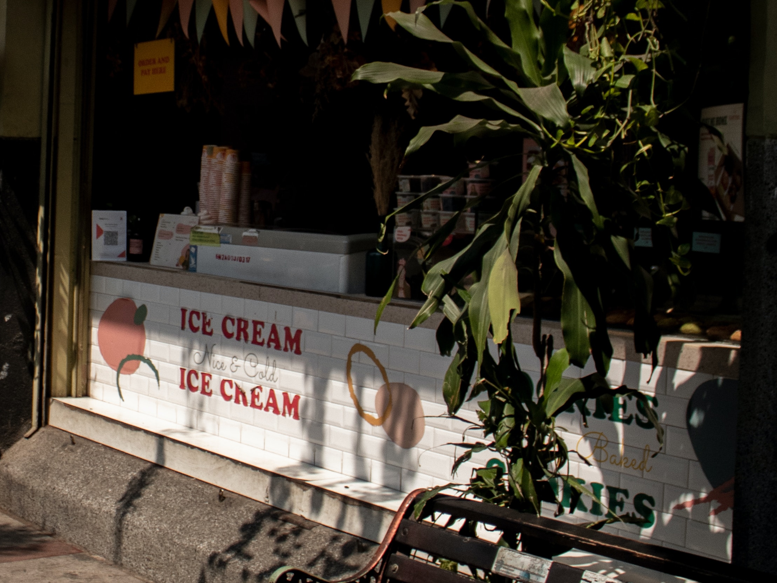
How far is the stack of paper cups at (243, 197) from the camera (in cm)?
747.3
